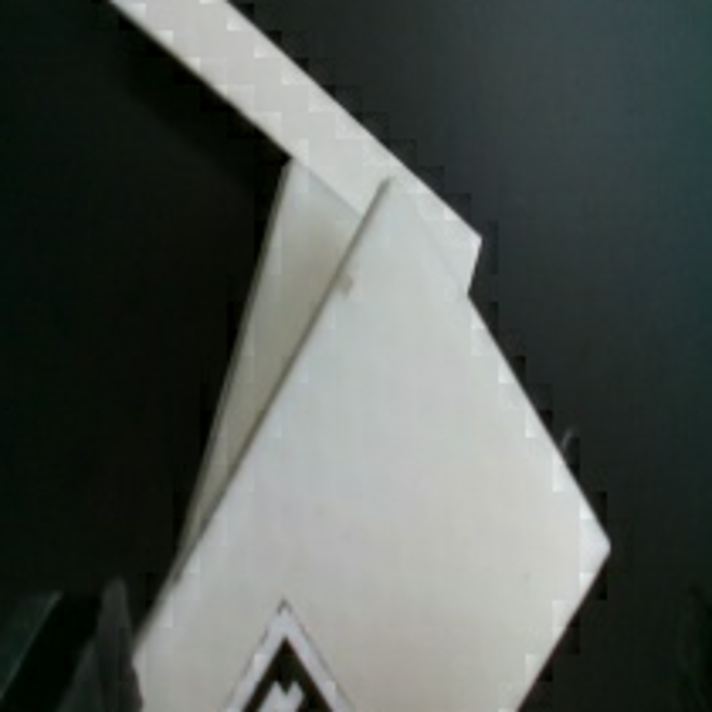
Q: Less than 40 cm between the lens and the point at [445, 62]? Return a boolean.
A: true
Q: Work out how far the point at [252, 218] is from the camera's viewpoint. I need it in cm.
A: approx. 26 cm
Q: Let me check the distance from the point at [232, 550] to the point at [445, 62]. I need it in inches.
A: approx. 8 in
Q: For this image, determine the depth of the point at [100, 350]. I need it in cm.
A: approx. 25 cm
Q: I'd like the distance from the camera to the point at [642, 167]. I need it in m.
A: approx. 0.28 m
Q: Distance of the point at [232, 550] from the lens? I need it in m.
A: approx. 0.10 m
